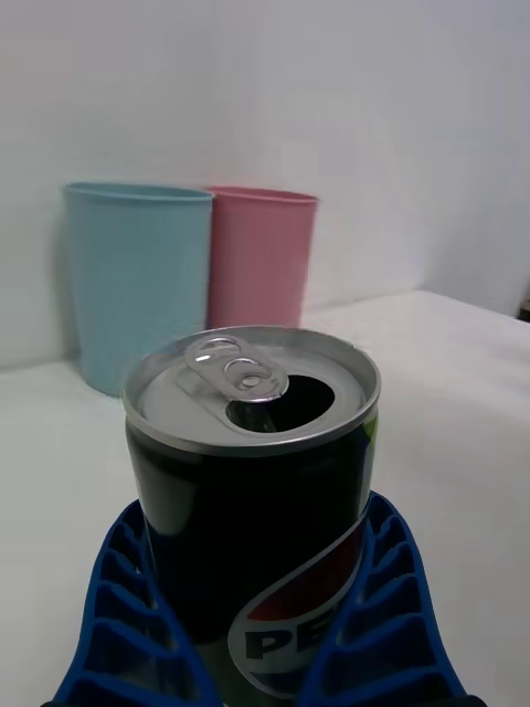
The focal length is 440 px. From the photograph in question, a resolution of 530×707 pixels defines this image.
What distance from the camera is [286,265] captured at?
559 mm

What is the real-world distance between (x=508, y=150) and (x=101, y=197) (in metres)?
1.062

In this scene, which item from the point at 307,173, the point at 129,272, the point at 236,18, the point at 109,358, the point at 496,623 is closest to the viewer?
the point at 496,623

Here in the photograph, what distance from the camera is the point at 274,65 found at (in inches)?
23.84

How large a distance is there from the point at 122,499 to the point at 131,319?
19.0 cm

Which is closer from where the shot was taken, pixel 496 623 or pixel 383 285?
pixel 496 623

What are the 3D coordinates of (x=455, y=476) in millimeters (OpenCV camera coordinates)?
(188, 118, 423)

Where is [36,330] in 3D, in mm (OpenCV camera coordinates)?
(-288, -32, 550)

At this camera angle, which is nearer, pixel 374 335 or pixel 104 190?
pixel 104 190

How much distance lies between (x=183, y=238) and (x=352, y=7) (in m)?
0.497

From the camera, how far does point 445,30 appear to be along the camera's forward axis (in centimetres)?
77.7

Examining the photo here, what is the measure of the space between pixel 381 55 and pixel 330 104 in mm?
133

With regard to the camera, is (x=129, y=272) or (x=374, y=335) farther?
(x=374, y=335)

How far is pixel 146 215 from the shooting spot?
418 mm

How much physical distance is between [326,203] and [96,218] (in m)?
0.466

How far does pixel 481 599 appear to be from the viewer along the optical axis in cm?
30.1

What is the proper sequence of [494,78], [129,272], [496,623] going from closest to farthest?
[496,623] → [129,272] → [494,78]

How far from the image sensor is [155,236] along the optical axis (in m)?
0.431

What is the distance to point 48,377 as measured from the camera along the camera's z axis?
53.4 centimetres

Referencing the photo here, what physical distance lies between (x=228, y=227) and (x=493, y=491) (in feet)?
1.323

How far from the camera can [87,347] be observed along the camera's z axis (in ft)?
1.641

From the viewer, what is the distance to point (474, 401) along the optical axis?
568 millimetres

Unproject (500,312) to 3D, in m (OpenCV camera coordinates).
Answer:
(0.786, -0.145, 1.428)
